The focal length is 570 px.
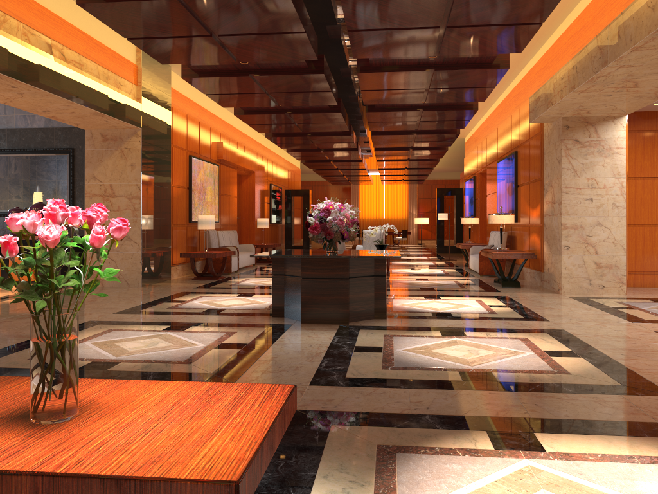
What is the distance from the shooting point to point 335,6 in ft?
26.5

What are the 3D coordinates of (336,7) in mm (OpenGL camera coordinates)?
(105, 3083, -8105)

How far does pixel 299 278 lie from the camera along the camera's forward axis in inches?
250

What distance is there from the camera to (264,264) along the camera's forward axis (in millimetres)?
15821

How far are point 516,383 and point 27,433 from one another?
318cm

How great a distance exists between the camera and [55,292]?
145 centimetres

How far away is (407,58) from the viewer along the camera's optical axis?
26.0 feet

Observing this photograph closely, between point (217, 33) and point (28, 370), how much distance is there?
4163 mm

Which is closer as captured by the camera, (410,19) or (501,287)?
(410,19)

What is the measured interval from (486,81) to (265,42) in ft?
12.1

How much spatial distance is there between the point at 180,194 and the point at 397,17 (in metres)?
7.03

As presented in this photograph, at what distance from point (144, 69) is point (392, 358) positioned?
24.9ft

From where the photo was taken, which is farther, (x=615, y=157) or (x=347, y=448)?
(x=615, y=157)

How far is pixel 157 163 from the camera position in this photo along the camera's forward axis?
34.5ft

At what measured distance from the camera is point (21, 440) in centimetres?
138

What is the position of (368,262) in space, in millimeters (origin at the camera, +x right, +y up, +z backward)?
(444, -433, -6404)

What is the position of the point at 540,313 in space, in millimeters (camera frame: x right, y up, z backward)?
(2546, -1077, -6867)

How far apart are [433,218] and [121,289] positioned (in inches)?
1012

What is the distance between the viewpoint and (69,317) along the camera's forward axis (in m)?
1.52

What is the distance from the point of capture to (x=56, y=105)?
26.1ft

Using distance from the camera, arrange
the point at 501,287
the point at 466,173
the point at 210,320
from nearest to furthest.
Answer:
the point at 210,320
the point at 501,287
the point at 466,173

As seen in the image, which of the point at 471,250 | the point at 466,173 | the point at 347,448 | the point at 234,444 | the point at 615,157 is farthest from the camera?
the point at 466,173

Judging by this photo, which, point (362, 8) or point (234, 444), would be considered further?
point (362, 8)
